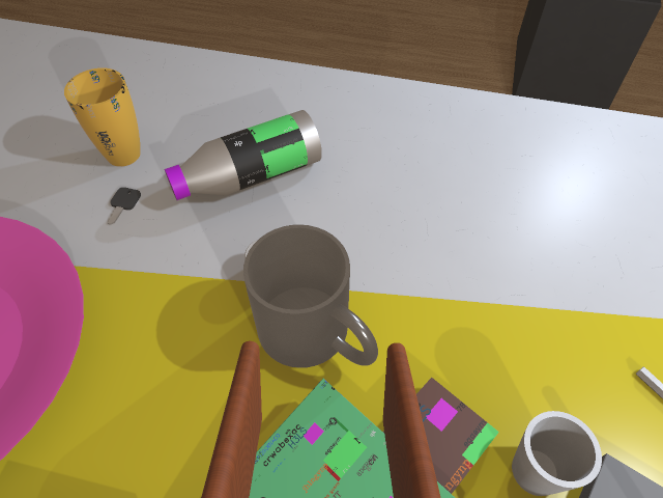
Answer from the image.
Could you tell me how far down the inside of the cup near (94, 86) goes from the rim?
About 7.7 centimetres
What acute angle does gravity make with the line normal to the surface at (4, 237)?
About 21 degrees
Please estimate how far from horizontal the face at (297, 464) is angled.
About 11 degrees
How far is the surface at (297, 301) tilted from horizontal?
About 0 degrees
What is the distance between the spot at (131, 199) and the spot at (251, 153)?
About 12.6 centimetres
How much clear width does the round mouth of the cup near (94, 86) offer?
About 4.8 centimetres
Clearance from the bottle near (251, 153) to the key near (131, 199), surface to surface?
About 3.4 centimetres
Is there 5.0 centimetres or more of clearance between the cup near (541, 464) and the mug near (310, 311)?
Yes
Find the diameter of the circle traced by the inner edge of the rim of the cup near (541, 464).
About 3.8 centimetres
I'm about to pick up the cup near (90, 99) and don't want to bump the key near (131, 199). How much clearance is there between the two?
About 2.9 centimetres
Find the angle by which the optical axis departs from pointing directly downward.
About 36 degrees
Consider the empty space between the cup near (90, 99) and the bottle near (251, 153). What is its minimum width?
About 5.5 centimetres
